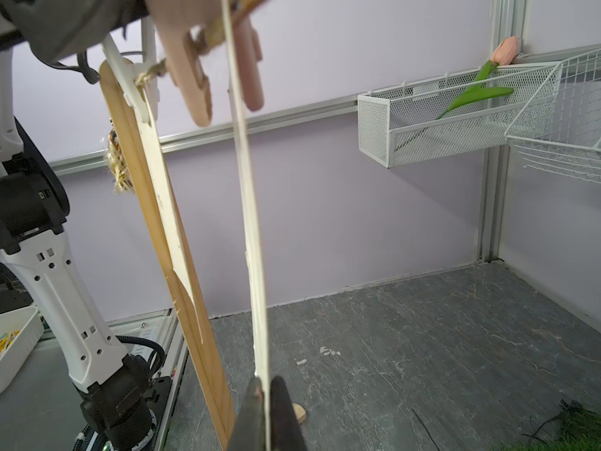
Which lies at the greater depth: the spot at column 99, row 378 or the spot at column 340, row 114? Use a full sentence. Of the spot at column 99, row 378 and the spot at column 340, row 114, the camera is farther from the spot at column 340, row 114.
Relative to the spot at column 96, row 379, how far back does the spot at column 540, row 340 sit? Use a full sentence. The difference in camera distance, the spot at column 540, row 340 minus the spot at column 96, row 379, is 7.0in.
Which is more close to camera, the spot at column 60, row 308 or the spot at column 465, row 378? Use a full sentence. In the comparison between the spot at column 60, row 308 and the spot at column 465, row 378, the closer to the camera is the spot at column 60, row 308.
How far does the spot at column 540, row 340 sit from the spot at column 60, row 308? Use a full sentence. From the spot at column 60, row 308 to the spot at column 540, row 340 it is 27.6in.
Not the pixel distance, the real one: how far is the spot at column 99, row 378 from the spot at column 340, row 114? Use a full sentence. A straight line from the spot at column 99, row 378 to the spot at column 340, row 114 would be 22.6in long.
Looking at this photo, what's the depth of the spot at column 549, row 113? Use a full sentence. The scene depth at the spot at column 549, row 113 is 20.2in.
